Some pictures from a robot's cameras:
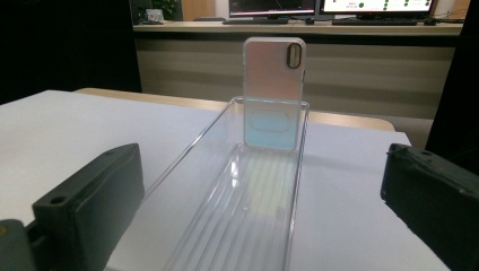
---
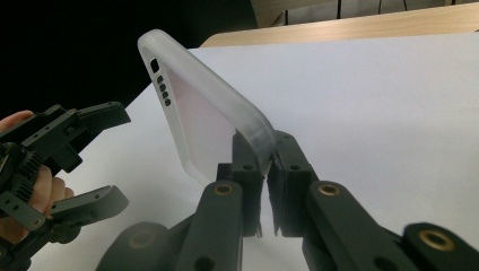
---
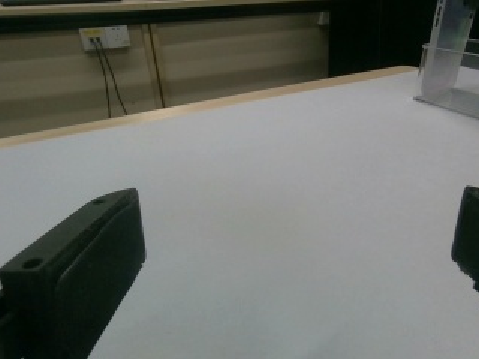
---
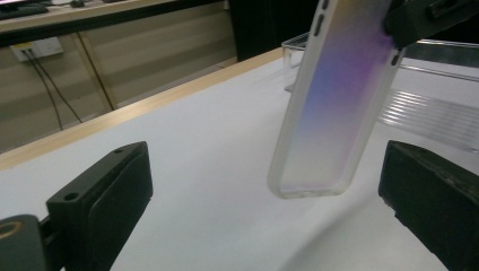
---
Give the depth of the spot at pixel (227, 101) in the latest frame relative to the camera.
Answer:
~379mm.
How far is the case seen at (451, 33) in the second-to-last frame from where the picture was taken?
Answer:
~407mm.
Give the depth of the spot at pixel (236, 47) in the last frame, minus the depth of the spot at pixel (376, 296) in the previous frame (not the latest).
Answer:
1206mm.
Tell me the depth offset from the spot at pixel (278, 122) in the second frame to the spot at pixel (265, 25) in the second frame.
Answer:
~1608mm.
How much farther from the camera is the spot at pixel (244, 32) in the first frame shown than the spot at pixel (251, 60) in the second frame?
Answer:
960mm.
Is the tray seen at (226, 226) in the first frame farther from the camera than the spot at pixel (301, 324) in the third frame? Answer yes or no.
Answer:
Yes.
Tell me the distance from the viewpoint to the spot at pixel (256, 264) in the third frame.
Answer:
~203mm.
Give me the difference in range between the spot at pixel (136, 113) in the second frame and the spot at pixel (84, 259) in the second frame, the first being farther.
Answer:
~193mm.
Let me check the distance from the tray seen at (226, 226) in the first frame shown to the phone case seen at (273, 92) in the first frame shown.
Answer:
~170mm.
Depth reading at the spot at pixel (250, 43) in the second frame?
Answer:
~526mm.
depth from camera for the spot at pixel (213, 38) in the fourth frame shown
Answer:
~1693mm.
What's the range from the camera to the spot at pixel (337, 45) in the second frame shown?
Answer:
~355mm.
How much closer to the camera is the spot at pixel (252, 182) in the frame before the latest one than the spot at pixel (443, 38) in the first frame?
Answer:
620mm.
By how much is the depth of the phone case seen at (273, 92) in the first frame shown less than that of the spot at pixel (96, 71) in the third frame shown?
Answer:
1007mm.
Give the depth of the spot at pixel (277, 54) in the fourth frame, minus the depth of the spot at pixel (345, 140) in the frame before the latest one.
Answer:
259mm.
